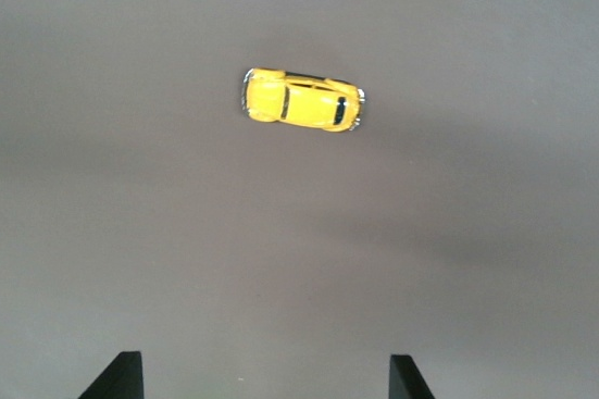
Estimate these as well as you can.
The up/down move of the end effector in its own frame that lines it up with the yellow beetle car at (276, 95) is 5.4 inches up.
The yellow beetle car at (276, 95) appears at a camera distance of 14.9 inches.
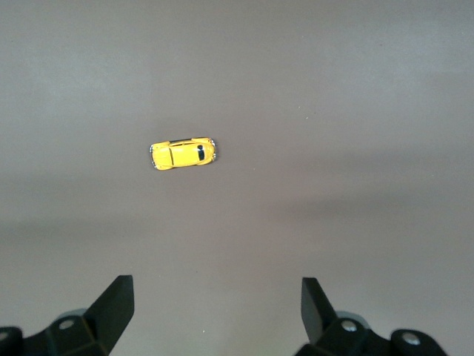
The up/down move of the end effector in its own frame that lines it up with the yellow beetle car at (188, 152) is 2.6 inches up.
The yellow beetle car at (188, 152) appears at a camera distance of 18.7 inches.
